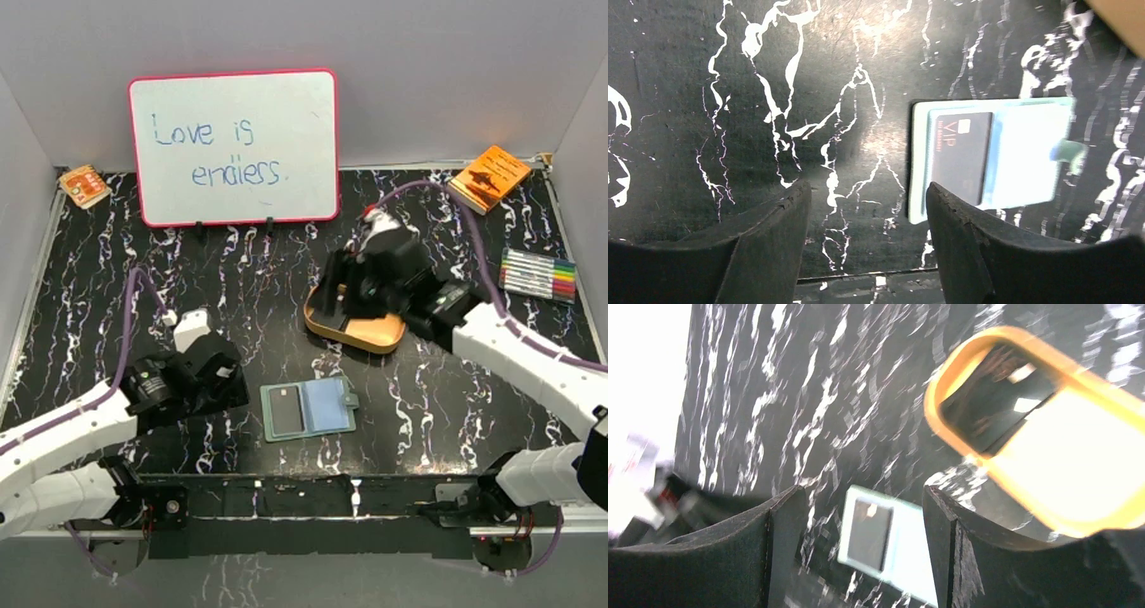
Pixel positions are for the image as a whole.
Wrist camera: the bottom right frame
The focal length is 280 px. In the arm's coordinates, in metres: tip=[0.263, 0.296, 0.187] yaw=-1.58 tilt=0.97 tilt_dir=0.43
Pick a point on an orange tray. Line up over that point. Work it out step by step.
Orange tray: at (1051, 506)
Going straight down, the gripper lands at: (951, 470)
Error right in the picture ≈ 0.093 m
Error up in the picture ≈ -0.031 m
Picture right, in the arm's axes = (cos(yaw), sin(yaw)) = (cos(-1.58), sin(-1.58)) = (-0.009, -1.000)
Picture up, in the arm's axes = (-sin(yaw), cos(yaw)) = (1.000, -0.009)
Move = error right × picture right + error up × picture up = 0.093 × (-0.009, -1.000) + (-0.031) × (1.000, -0.009) = (-0.032, -0.093) m
Target = tip + move = (0.263, 0.296) + (-0.032, -0.093) = (0.231, 0.203) m
Length of the move = √((-0.032)² + (-0.093)²) = 0.098 m
Already lined up (within 0.02 m)? 0.098 ≥ 0.02, so no
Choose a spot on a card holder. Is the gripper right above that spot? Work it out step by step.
Card holder: at (905, 555)
Going straight down, the gripper lands at: (951, 470)
Error right in the picture ≈ -0.052 m
Error up in the picture ≈ -0.101 m
Picture right, in the arm's axes = (cos(yaw), sin(yaw)) = (cos(-1.58), sin(-1.58)) = (-0.009, -1.000)
Picture up, in the arm's axes = (-sin(yaw), cos(yaw)) = (1.000, -0.009)
Move = error right × picture right + error up × picture up = -0.052 × (-0.009, -1.000) + (-0.101) × (1.000, -0.009) = (-0.101, 0.053) m
Target = tip + move = (0.263, 0.296) + (-0.101, 0.053) = (0.162, 0.349) m
Length of the move = √((-0.101)² + 0.053²) = 0.114 m
Lined up (within 0.02 m)? 0.114 ≥ 0.02, so no
